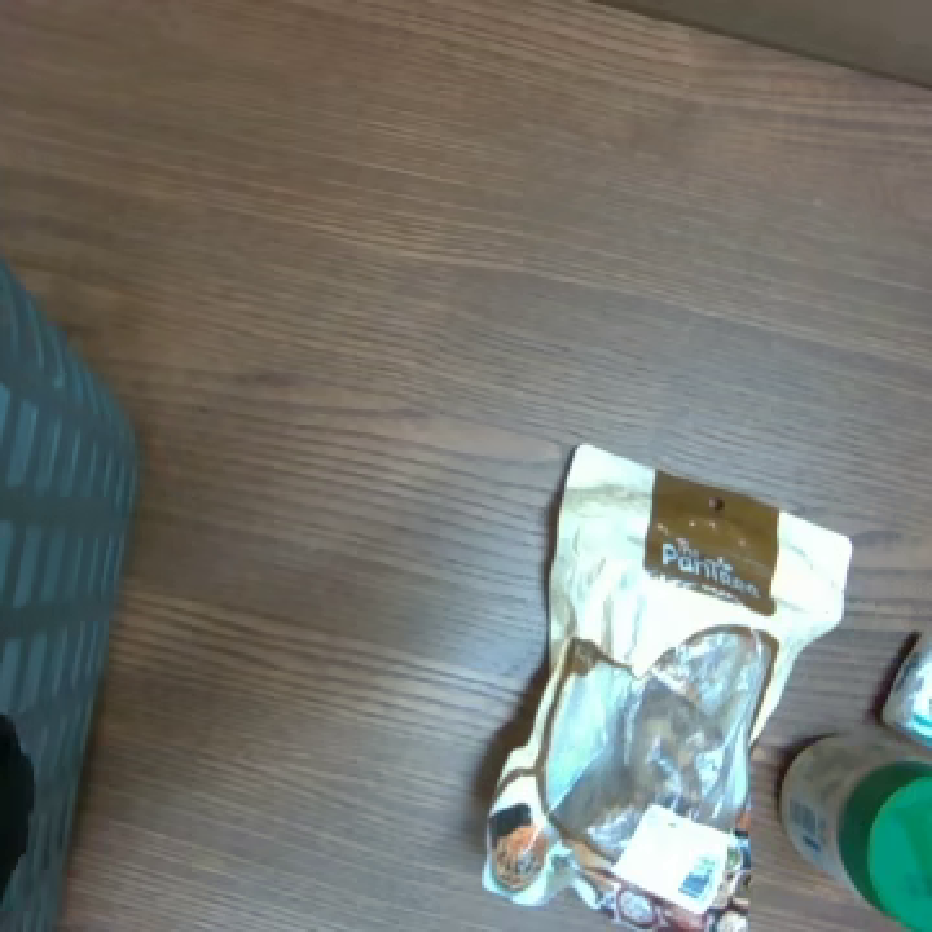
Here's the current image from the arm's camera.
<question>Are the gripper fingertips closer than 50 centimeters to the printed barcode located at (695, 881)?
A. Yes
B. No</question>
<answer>A</answer>
